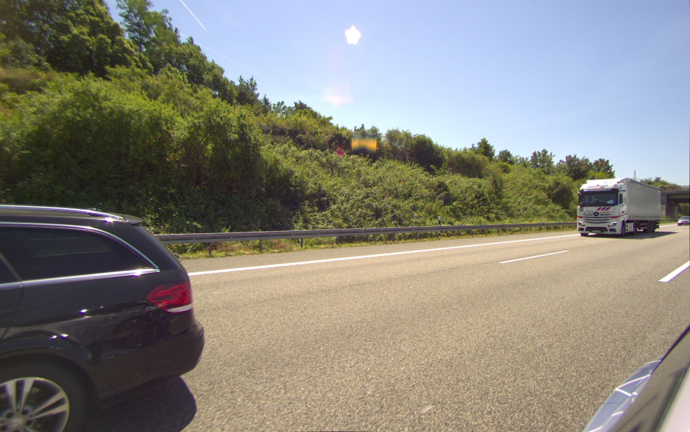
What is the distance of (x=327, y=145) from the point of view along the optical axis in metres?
29.4

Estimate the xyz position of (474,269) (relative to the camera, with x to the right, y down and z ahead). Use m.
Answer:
(3.54, 1.46, 9.41)

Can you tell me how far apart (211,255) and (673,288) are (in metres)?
12.2

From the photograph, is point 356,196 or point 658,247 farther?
point 356,196

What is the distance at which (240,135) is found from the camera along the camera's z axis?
18171mm

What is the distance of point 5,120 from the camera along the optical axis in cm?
1508

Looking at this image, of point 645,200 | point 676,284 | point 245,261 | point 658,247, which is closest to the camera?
point 676,284

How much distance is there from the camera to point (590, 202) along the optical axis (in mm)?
24983

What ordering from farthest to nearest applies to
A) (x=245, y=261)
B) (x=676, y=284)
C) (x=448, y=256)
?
(x=448, y=256)
(x=245, y=261)
(x=676, y=284)

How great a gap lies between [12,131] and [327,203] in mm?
14592

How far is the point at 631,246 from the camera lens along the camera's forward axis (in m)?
16.2

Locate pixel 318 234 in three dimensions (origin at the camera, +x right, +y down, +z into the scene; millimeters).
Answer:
(-964, 931, 15501)

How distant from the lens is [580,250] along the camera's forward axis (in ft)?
46.3

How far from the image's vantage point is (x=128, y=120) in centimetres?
1458

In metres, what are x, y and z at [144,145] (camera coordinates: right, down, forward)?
(-8.84, -2.85, 16.08)

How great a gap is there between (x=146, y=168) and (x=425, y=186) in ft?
66.4

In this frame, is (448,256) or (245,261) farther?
(448,256)

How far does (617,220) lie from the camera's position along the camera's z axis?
23890mm

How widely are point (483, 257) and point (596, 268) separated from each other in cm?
309

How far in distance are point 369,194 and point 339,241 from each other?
791cm

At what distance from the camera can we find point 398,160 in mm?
33176

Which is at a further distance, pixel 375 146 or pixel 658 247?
pixel 375 146

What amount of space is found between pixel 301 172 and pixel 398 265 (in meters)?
11.9
